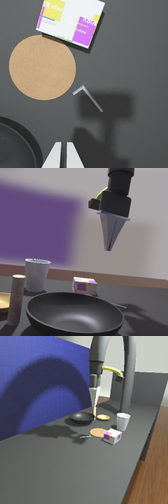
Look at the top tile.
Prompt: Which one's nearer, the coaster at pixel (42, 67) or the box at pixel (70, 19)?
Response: the box

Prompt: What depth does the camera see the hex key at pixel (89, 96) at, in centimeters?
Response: 28.5 cm

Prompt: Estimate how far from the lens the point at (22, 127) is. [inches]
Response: 11.8 in

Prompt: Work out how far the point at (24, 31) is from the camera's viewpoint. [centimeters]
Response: 25.1 cm

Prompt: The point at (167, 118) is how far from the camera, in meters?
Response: 0.313 m

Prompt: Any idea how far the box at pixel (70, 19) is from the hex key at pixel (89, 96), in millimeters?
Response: 122 mm

